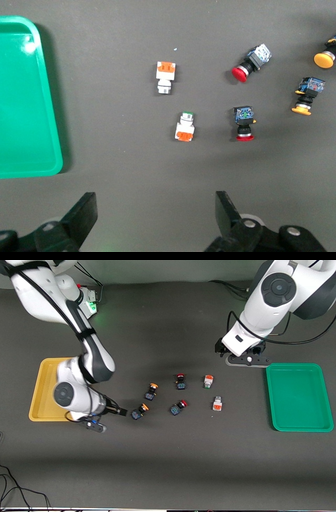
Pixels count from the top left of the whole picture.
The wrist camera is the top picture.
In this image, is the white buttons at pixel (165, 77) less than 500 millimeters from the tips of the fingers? yes
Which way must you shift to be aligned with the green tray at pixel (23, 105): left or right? left
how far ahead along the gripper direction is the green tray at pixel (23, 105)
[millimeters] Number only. 291
